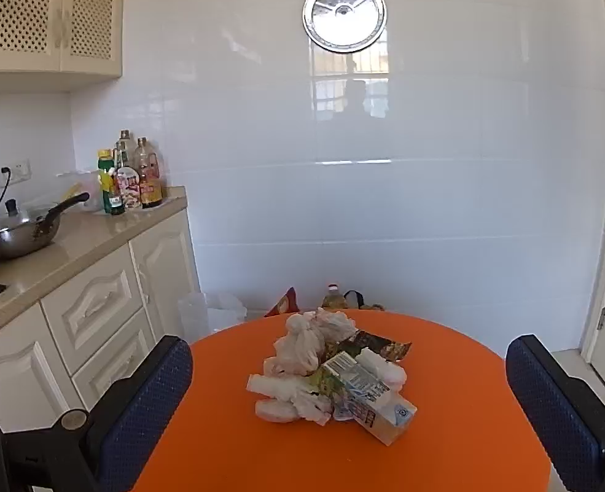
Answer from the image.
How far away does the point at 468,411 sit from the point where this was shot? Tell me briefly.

I'd say 14.8 in.

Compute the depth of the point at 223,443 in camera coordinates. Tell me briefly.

14.5 in, roughly.

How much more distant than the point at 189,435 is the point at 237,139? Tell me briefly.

Roughly 33.6 in farther from the camera.

